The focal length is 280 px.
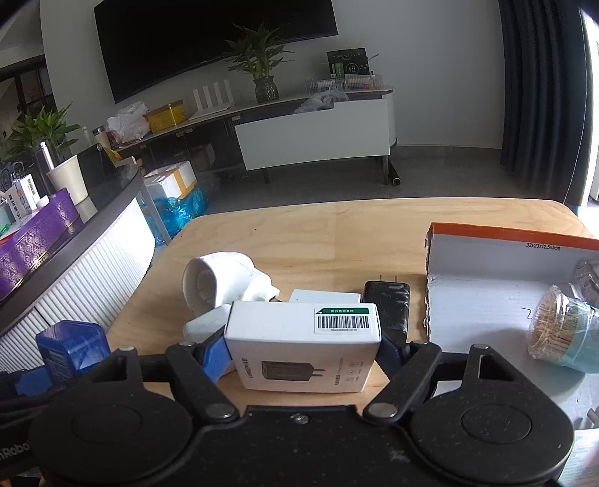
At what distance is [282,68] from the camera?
45.17 inches

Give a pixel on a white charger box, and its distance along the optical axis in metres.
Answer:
(303, 344), 0.111 metres

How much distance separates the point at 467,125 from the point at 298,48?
0.965m

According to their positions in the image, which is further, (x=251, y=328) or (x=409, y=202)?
(x=409, y=202)

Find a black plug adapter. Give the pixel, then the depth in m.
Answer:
(387,304), 0.183 m

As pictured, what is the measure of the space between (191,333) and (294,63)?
140.6 cm

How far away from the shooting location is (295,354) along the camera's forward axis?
0.383 feet

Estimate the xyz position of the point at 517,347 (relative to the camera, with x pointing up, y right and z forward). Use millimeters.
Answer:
(-59, 152, 147)

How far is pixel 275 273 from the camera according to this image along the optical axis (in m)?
0.262

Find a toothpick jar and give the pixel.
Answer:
(562, 337)

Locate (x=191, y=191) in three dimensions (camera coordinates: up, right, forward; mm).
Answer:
(325, -501, 1175)

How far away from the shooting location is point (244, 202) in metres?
1.278

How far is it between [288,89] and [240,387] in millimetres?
1423

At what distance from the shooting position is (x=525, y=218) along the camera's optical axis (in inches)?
10.23

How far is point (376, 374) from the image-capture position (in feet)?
0.521

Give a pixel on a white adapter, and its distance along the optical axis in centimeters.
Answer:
(204,326), 16.9 centimeters

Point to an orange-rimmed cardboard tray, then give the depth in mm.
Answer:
(486, 299), 185 mm

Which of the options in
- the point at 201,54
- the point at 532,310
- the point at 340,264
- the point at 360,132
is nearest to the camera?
the point at 532,310

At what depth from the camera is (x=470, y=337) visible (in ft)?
0.542

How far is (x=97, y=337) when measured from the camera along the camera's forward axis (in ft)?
0.394

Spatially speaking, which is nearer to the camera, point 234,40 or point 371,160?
point 234,40

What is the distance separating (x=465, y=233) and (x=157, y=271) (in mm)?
321
